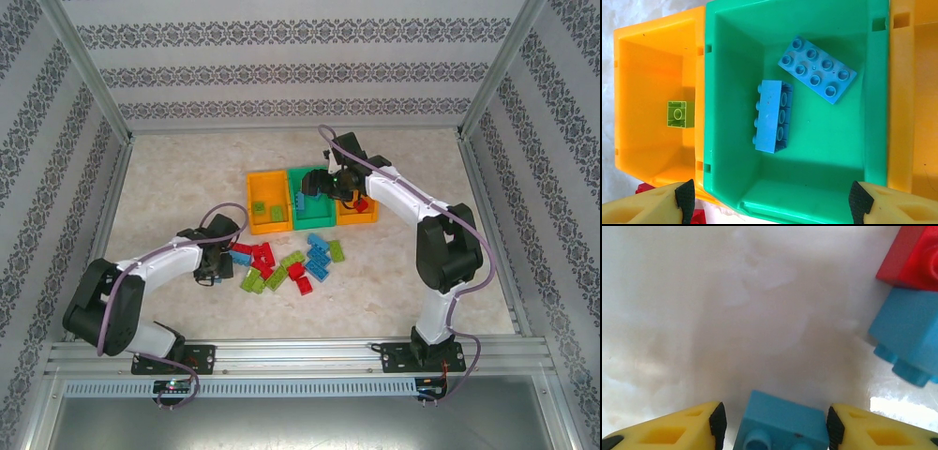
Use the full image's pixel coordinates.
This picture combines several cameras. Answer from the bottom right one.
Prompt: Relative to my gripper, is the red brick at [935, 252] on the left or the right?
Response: I'm going with right.

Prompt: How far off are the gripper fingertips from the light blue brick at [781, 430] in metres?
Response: About 0.015 meters from the light blue brick at [781, 430].

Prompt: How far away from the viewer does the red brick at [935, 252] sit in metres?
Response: Close to 0.060 meters.

